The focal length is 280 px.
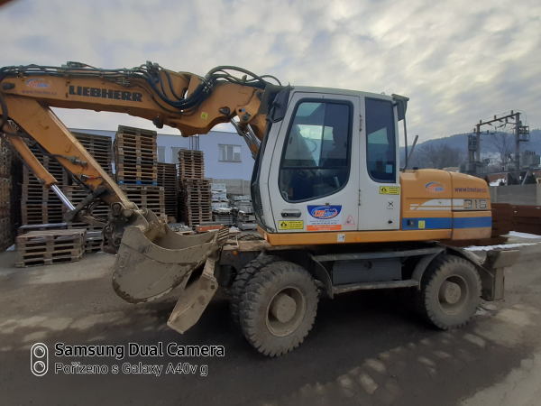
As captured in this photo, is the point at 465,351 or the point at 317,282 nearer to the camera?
the point at 465,351

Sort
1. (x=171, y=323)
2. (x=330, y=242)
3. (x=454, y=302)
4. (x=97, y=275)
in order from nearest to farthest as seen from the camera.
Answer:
(x=171, y=323) → (x=330, y=242) → (x=454, y=302) → (x=97, y=275)

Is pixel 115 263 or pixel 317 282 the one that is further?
pixel 317 282

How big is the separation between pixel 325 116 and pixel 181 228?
312 inches

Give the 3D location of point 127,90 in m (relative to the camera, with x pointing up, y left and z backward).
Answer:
(1.52, 1.93, -3.72)

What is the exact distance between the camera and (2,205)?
334 inches

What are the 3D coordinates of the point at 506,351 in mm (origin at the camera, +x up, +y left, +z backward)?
(-1894, -3011, -3516)

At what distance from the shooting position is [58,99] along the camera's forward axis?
3.56 meters

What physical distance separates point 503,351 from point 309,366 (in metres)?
2.55

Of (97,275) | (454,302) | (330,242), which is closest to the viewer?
(330,242)

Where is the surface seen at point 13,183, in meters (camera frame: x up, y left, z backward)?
(0.67, 8.91, -9.56)

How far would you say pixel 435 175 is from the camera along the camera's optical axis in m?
3.91

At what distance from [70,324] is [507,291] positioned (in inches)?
309

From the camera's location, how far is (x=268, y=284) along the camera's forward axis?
10.7 ft

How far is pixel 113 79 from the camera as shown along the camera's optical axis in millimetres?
3660

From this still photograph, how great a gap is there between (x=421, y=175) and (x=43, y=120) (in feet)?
16.8

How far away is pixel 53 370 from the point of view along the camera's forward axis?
10.2 ft

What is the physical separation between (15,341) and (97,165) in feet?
8.42

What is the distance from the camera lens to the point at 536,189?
1342cm

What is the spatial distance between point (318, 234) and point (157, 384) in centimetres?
242

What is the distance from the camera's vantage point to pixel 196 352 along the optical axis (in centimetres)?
342

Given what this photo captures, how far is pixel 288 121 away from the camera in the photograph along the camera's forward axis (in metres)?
3.42

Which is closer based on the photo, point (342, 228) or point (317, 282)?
point (342, 228)
